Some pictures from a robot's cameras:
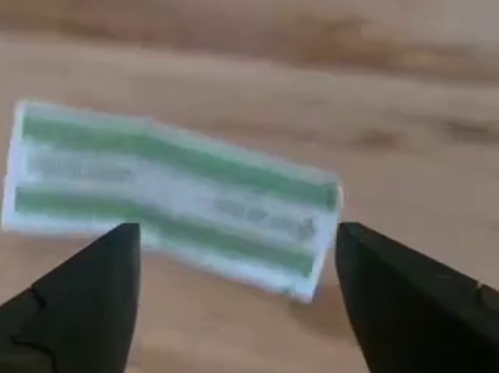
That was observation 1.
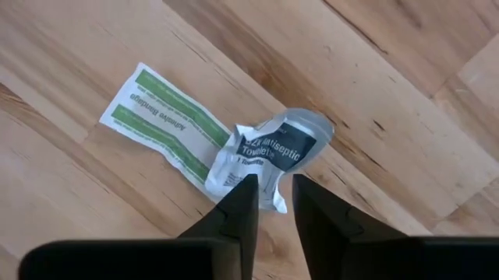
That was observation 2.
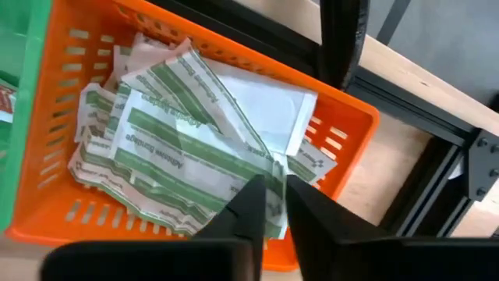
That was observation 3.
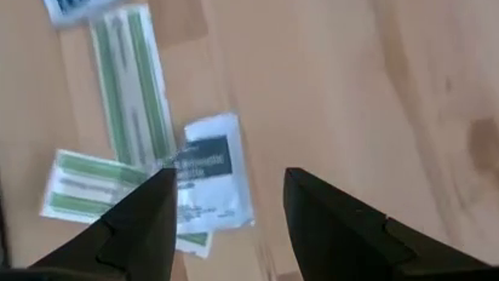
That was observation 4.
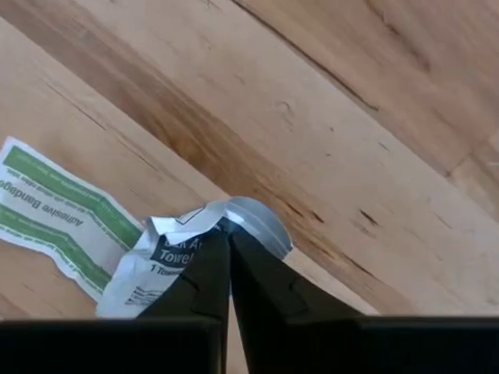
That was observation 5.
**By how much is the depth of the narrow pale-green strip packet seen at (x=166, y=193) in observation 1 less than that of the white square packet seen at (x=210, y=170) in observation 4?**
6.1 centimeters

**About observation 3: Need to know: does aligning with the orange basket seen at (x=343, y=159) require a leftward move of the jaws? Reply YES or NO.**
NO

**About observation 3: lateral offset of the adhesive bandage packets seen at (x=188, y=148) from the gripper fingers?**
4.0 centimeters left

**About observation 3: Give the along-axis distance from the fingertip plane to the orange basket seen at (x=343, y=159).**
3.4 centimeters

